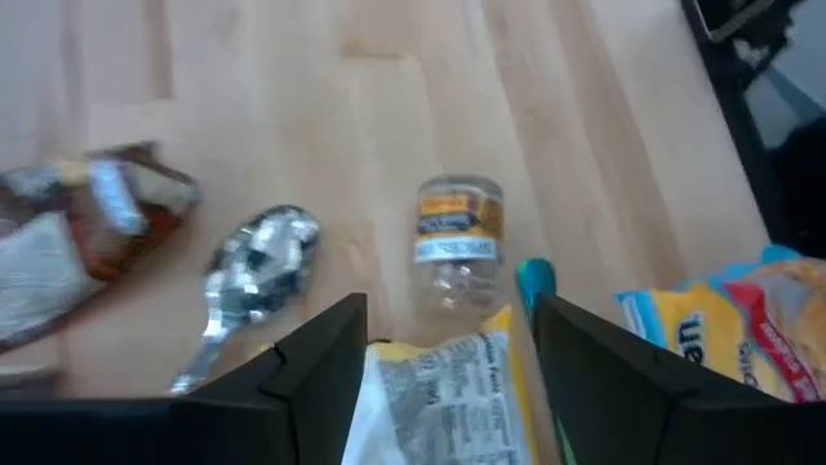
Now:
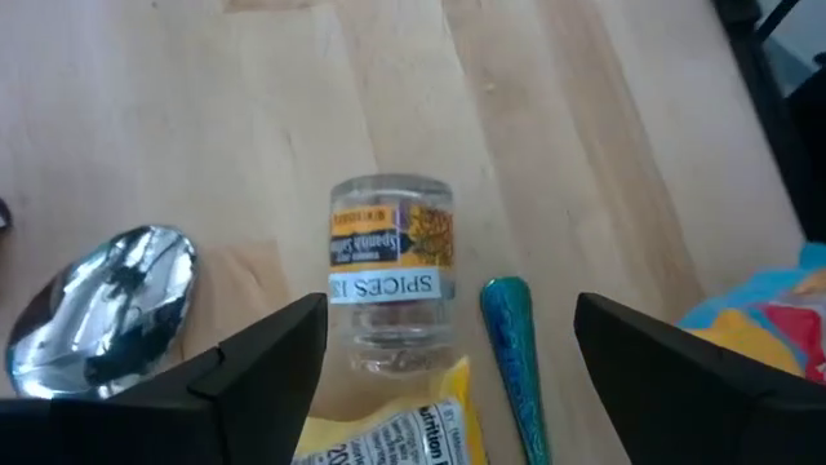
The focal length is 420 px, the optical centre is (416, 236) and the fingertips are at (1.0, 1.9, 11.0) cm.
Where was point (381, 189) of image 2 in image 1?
[456, 184]
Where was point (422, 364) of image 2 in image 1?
[481, 304]
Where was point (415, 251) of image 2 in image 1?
[480, 226]
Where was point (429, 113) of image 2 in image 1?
[483, 137]
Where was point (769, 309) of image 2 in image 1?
[729, 286]
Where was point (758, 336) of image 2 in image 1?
[717, 300]
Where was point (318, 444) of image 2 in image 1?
[408, 355]
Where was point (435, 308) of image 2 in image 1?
[491, 267]
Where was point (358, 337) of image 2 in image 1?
[436, 282]
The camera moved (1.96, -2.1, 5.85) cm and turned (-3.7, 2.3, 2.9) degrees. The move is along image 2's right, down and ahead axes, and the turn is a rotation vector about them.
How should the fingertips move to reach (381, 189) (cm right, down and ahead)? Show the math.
Same point in image 1: (456, 184)
Lens distortion: small
Without the rotation = (456, 184) rotated by (3.7, -2.3, -2.9) degrees = (436, 155)
Disparity in x = 436 - 381 = 55 px
Pixels from centre = 436 - 416 = 20 px
Depth = (focal length · move right - pixels from centre · move ahead) / disparity = (420 · 1.96 - 20 · 5.85) / 55 = (823.2 - 117) / 55 = 706.2 / 55 = 12.8 cm
Right of the camera = (x - centre x) · depth / focal length = (381 - 416) · 12.8 / 420 = -1.1 cm
Down from the camera = (y - centre y) · depth / focal length = (189 - 236) · 12.8 / 420 = -1.4 cm
Offset = (right, down, depth) - fingertips = (-1.1, -1.4, 12.8) - (1.0, 1.9, 11.0) = (-2.1, -3.3, 1.8) cm
Between the fingers? no
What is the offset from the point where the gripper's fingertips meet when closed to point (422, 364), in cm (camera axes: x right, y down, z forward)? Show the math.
Same point in image 1: (481, 304)
Lens distortion: small
Without the rotation = (481, 304) rotated by (3.7, -2.3, -2.9) degrees = (466, 273)
Disparity in y = 273 - 364 = -91 px
Pixels from centre = 273 - 236 = 37 px
Depth = (focal length · move down - pixels from centre · move ahead) / disparity = (420 · (-2.1) - 37 · 5.85) / (-91) = (-882 - 216.45) / (-91) = -1098.45 / (-91) = 12.1 cm
Right of the camera = (x - centre x) · depth / focal length = (422 - 416) · 12.1 / 420 = 0.2 cm
Down from the camera = (y - centre y) · depth / focal length = (364 - 236) · 12.1 / 420 = 3.7 cm
Offset = (right, down, depth) - fingertips = (0.2, 3.7, 12.1) - (1.0, 1.9, 11.0) = (-0.8, 1.8, 1.1) cm
Between the fingers? no
